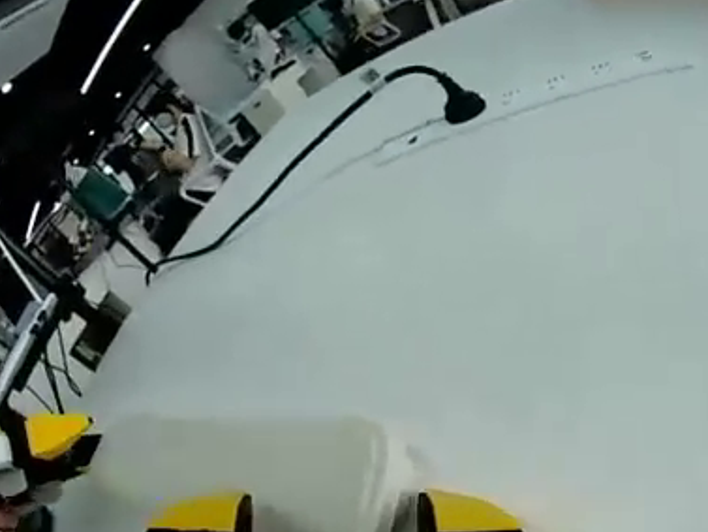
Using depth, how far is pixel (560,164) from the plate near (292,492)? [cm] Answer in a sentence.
This image doesn't seem to have a plate in it.

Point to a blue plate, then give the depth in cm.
I can't find the blue plate in this picture.

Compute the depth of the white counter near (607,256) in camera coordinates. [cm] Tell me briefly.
Somewhere near 14.8 cm.

